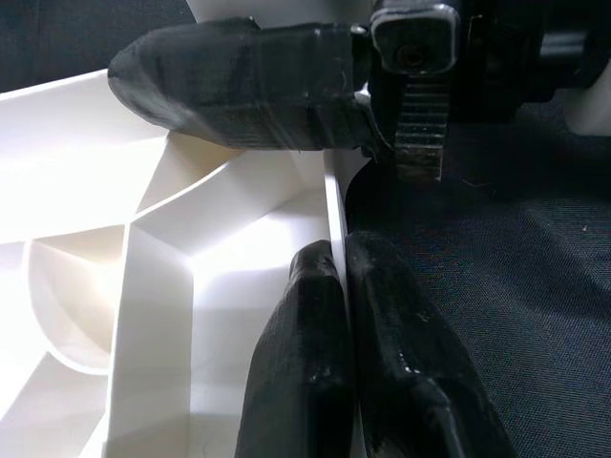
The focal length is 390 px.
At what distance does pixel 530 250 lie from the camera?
0.121m

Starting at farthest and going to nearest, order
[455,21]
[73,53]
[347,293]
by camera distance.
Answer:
[73,53] → [347,293] → [455,21]

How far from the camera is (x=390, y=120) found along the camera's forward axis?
75mm

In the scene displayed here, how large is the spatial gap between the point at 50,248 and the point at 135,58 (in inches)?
3.45

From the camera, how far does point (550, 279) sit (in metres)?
0.118

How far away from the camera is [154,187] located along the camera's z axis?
132 millimetres

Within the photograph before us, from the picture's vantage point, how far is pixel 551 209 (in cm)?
12.3

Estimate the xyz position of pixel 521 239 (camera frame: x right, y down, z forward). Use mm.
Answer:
(68, 4, 123)

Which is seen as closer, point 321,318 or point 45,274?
point 321,318

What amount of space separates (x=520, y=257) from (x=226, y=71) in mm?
103

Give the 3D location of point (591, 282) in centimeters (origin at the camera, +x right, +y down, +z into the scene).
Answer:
(8.4, 1.6, 11.5)

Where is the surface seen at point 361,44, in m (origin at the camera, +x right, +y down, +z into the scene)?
(0.009, -0.032, 0.067)

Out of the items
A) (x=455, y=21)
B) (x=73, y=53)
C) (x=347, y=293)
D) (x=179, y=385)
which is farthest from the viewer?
(x=73, y=53)

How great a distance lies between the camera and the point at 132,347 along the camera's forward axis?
104mm

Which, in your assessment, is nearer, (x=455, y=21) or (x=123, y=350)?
(x=455, y=21)

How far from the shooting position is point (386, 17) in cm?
6.1

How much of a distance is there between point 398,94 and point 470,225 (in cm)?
6.9

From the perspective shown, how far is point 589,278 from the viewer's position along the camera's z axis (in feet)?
0.378

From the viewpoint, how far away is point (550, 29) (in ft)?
0.228

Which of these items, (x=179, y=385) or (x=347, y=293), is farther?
(x=179, y=385)

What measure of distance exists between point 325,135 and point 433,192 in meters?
0.071

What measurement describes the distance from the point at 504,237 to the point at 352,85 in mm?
85

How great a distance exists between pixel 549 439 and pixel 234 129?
0.113m
